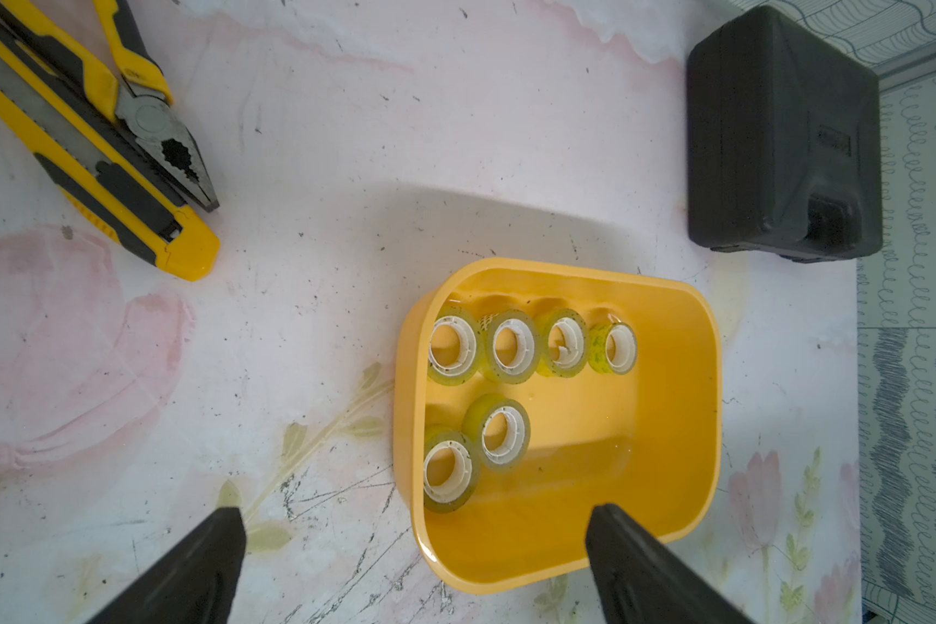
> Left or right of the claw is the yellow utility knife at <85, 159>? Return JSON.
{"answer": "left"}
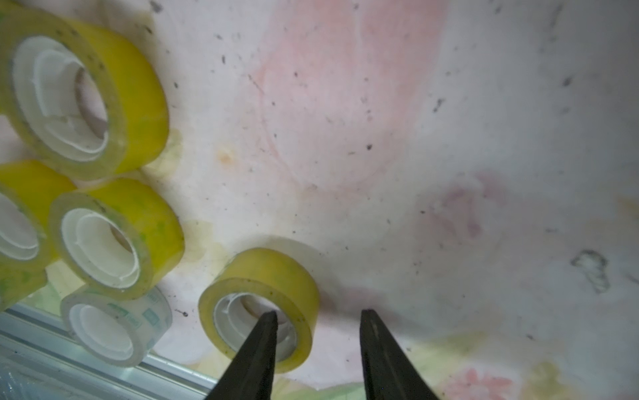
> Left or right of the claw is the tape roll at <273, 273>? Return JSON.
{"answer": "left"}
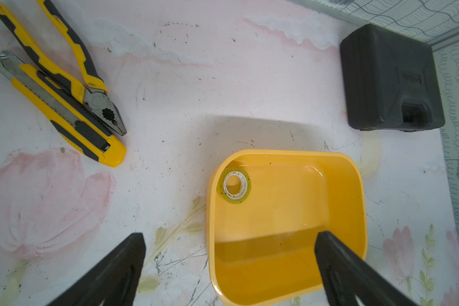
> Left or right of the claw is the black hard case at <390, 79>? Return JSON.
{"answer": "right"}
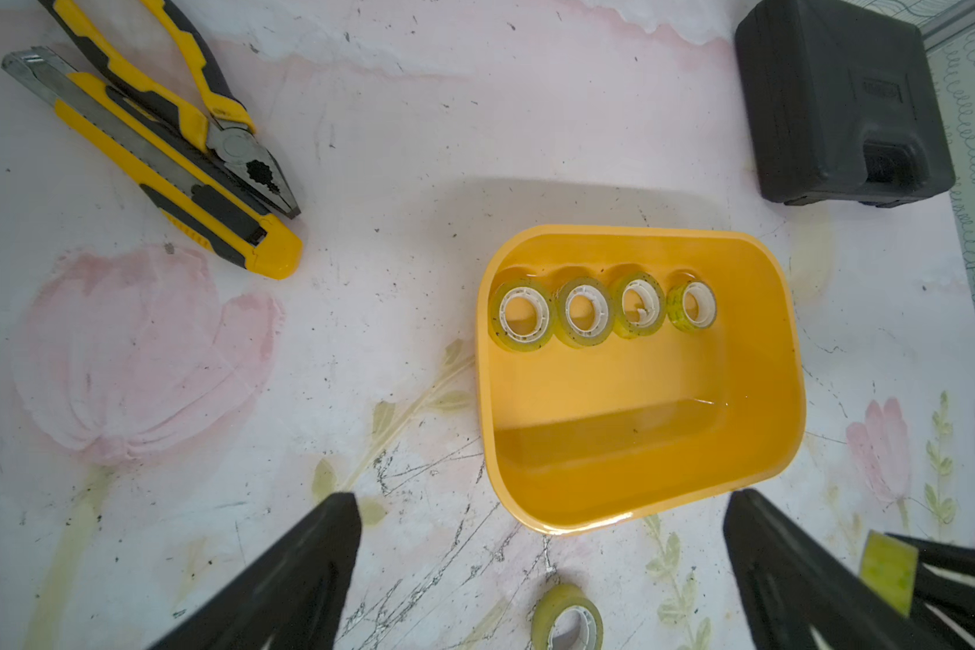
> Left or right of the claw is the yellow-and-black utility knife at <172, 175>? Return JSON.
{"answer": "left"}
